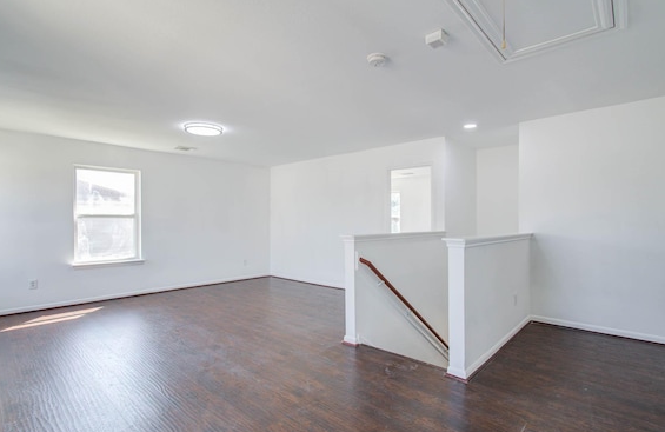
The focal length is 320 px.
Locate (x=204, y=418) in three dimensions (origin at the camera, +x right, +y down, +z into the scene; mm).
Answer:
(-828, 1305, 2027)

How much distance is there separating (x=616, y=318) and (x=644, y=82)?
2.42 meters

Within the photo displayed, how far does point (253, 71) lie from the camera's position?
271 cm

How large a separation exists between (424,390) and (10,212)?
5678 millimetres

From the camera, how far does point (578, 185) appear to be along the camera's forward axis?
149 inches

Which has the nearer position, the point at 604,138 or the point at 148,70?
the point at 148,70

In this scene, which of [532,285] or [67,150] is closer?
[532,285]

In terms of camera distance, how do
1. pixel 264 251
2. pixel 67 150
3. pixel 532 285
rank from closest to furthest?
pixel 532 285 < pixel 67 150 < pixel 264 251

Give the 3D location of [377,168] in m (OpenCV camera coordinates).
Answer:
(0.78, -0.82, 5.66)

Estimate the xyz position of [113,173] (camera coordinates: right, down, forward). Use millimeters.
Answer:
(-3714, -713, 5384)

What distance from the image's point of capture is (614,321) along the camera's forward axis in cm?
354

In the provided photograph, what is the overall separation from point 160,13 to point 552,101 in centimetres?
372

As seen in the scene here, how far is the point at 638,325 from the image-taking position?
3.41m

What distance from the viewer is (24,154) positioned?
4486mm

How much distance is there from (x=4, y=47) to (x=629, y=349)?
19.4 feet

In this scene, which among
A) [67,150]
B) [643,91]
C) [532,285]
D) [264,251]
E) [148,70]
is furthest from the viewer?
[264,251]

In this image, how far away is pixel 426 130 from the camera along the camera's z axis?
4588 mm

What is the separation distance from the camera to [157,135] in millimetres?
4708

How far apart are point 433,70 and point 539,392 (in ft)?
8.61

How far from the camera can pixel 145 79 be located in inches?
112

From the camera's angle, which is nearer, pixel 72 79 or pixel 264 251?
pixel 72 79

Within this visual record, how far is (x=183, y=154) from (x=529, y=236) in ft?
19.1

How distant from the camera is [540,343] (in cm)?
330
